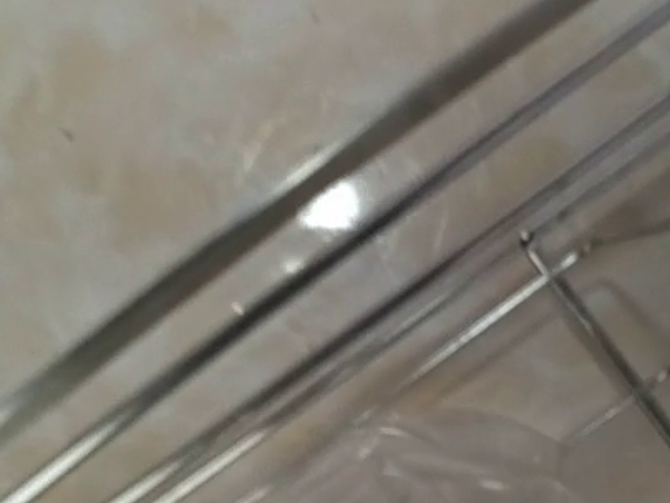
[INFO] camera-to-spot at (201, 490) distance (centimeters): 20.6
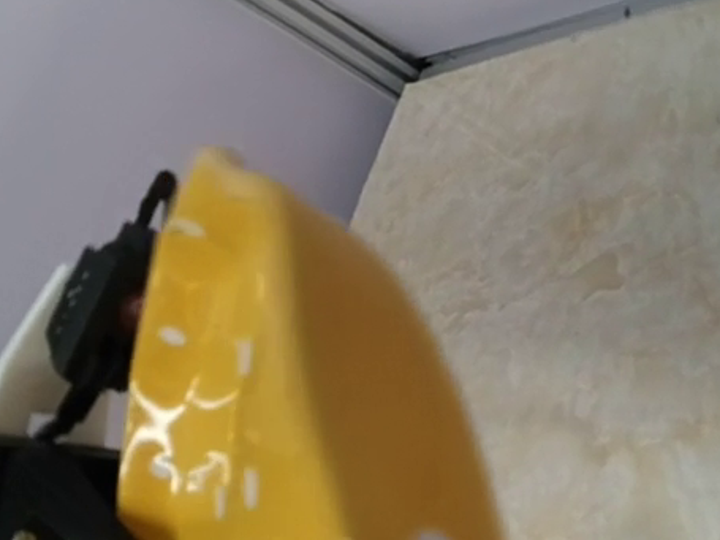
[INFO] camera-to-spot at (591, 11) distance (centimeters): 59.9
